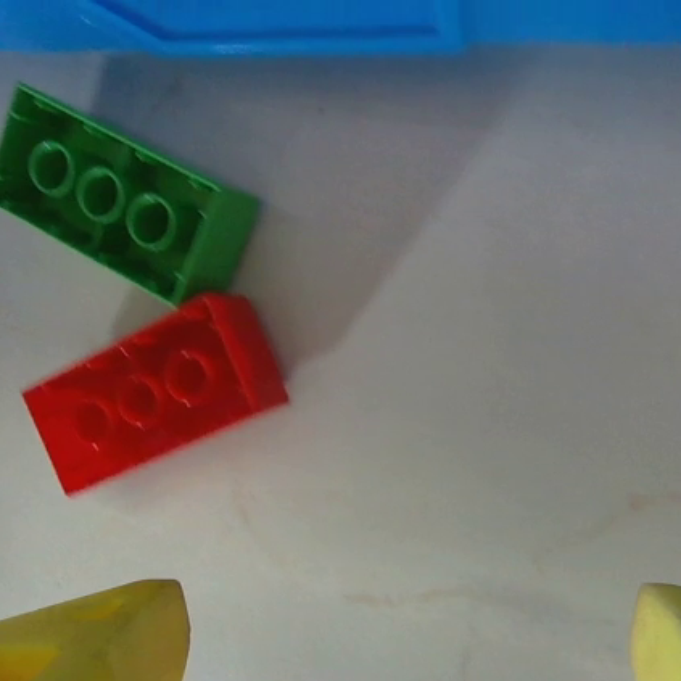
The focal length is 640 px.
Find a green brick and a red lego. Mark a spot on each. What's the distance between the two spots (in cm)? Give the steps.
Green brick: at (171, 229), depth: about 15.2 cm
Red lego: at (197, 371), depth: about 15.8 cm
Difference across the image: about 3.4 cm
Depth difference = 15.8 - 15.2 = 0.6 cm
Straight-line distance = sqrt(difference across the image^2 + depth difference^2) = sqrt(3.4^2 + 0.6^2) = 3.5 cm
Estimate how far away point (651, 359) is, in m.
0.149
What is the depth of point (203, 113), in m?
0.169
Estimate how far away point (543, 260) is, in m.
0.152
